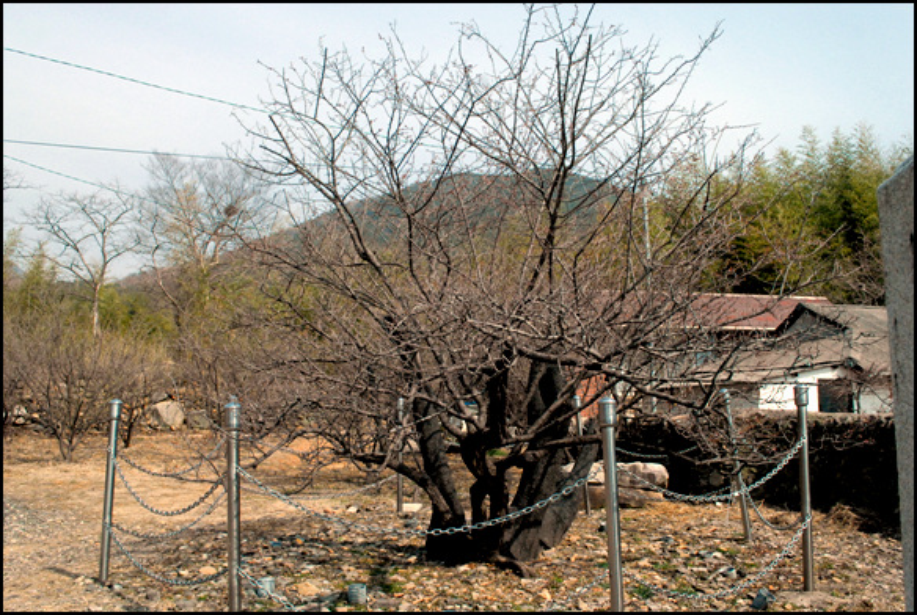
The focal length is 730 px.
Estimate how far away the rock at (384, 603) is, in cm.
495.7
